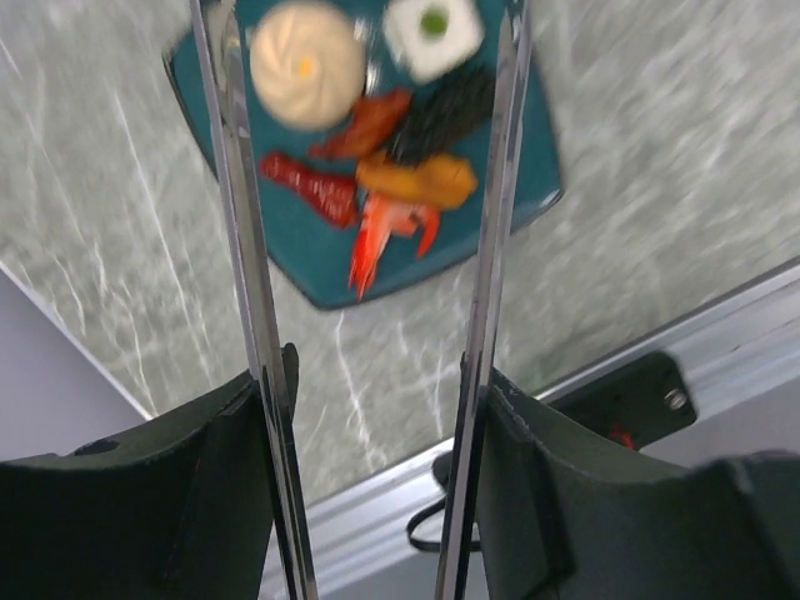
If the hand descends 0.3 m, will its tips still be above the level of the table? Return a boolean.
false

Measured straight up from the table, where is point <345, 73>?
0.041 m

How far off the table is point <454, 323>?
0.000 m

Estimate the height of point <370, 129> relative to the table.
0.031 m

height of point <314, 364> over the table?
0.000 m

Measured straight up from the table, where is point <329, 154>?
0.027 m

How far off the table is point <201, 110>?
0.022 m

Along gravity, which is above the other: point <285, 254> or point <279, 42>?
point <279, 42>

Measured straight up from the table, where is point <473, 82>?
0.026 m

